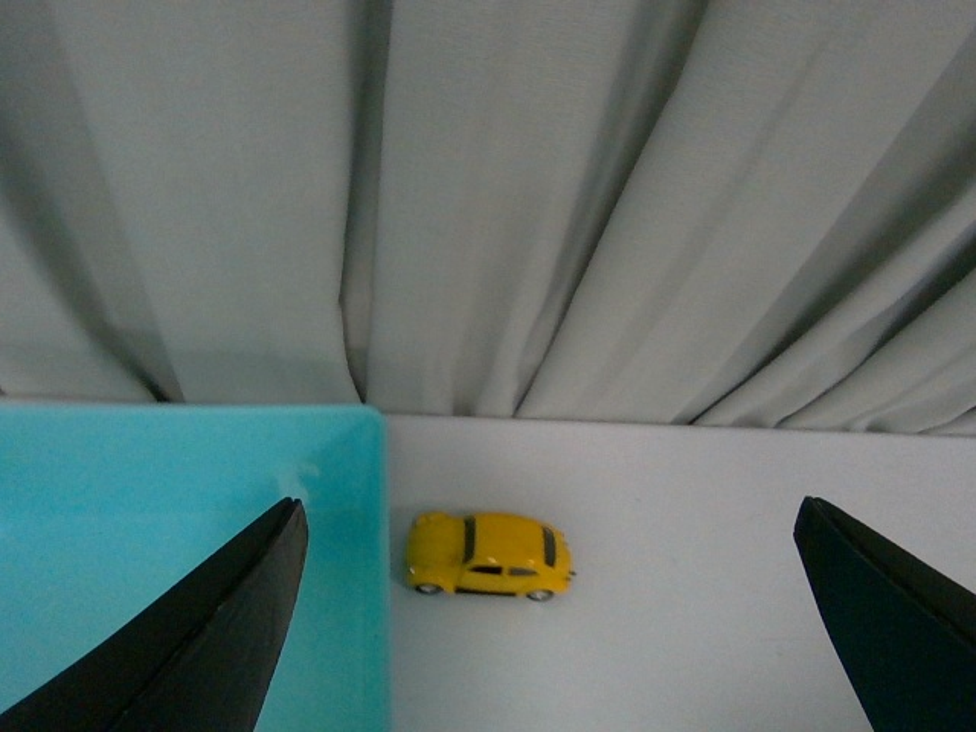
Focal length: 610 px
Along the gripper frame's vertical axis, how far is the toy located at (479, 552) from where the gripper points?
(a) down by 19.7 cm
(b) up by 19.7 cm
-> (a) down by 19.7 cm
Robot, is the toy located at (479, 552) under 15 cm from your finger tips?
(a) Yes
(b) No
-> (b) No
